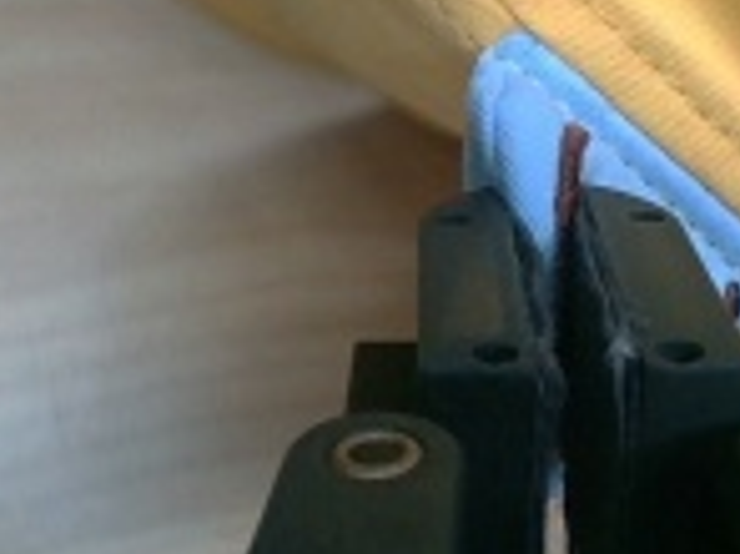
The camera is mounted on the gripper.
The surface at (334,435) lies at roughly 76 millimetres from the camera.
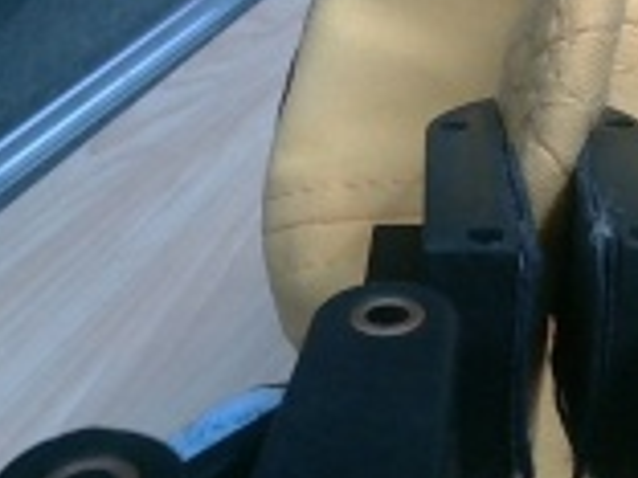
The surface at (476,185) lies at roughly 89 millimetres from the camera.
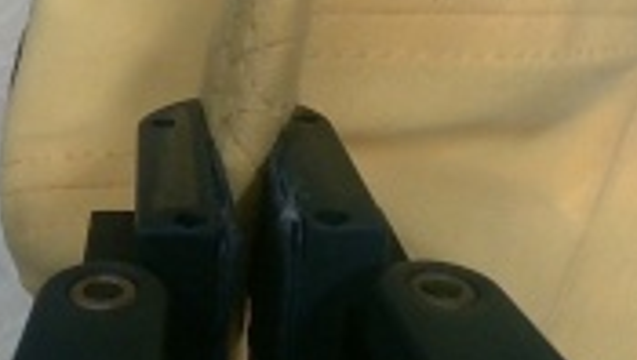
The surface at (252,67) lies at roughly 99 millimetres from the camera.
